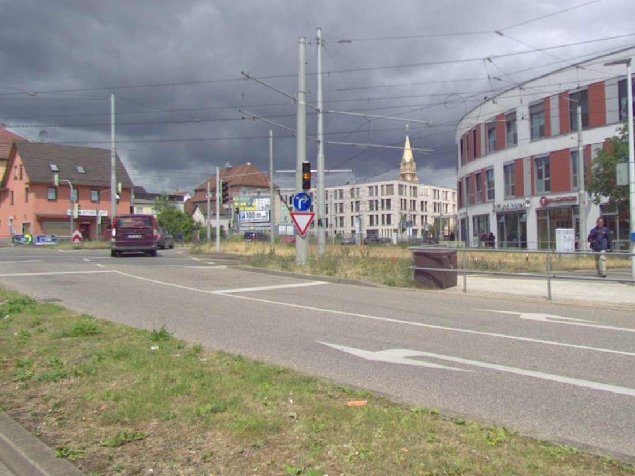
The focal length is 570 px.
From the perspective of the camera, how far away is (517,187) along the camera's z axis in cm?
4328

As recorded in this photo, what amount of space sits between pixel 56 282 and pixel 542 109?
35832mm

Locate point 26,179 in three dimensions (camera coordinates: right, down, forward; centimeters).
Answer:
(-3011, -605, 6336)

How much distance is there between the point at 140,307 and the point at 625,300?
347 inches

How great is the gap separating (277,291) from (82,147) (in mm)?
63037

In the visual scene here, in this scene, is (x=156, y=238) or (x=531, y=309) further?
(x=156, y=238)

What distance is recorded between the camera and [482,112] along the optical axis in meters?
48.5

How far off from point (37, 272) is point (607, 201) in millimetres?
32479

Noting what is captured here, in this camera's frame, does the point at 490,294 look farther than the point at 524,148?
No

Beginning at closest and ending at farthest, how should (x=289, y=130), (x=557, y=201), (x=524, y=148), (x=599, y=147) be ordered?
(x=289, y=130) → (x=599, y=147) → (x=557, y=201) → (x=524, y=148)

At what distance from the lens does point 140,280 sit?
1522 cm

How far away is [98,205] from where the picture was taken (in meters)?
66.1

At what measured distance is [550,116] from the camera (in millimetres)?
39633

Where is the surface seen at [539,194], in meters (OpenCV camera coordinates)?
(16.48, -3.12, 41.14)

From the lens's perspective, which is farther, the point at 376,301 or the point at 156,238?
the point at 156,238

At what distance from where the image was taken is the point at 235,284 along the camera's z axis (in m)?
14.6

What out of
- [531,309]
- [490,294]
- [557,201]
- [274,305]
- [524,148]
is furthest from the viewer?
[524,148]

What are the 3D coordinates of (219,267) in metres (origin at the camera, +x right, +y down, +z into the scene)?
(-3.23, 0.97, 19.74)

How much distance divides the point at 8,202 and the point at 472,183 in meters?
50.6

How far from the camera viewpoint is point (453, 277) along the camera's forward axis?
12.9 metres

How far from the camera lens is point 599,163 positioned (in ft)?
100

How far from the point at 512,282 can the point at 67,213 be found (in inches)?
2296

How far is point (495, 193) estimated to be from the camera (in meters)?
46.3
